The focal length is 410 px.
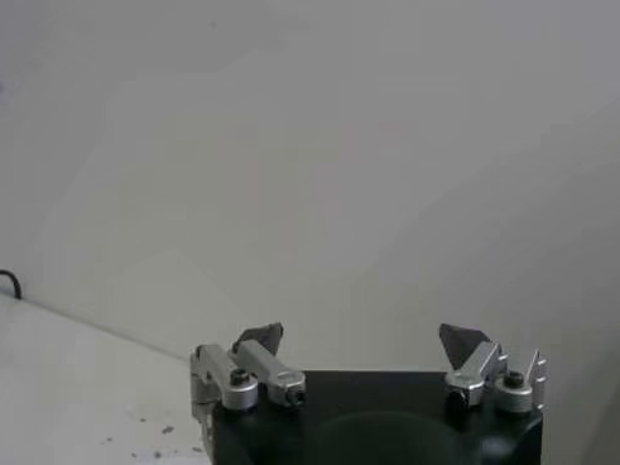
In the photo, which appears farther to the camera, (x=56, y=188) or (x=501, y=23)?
(x=56, y=188)

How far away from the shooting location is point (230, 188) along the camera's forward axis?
578 millimetres

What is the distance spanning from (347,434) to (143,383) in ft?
1.534

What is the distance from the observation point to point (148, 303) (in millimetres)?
610

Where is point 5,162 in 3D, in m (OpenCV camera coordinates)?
(-0.437, -0.101, 0.628)

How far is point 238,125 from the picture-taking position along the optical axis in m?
0.570

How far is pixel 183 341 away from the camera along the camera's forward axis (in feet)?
1.996

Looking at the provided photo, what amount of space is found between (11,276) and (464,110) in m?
0.670

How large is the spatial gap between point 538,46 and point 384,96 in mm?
201

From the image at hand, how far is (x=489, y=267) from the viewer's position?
53.3cm

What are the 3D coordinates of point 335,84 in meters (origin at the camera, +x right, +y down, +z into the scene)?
(0.034, -0.195, 0.543)

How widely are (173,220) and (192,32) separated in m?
0.258

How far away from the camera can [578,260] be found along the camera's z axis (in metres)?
0.514

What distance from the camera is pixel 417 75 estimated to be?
0.523 m

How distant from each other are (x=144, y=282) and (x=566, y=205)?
58.5 centimetres

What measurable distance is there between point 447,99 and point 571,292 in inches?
11.95

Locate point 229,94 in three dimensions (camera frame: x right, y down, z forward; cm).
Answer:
(-10.8, -18.7, 56.9)

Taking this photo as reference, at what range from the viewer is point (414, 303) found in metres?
0.554

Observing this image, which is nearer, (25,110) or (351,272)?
(351,272)

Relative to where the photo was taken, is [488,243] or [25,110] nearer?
[488,243]

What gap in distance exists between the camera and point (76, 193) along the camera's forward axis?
2.011 ft
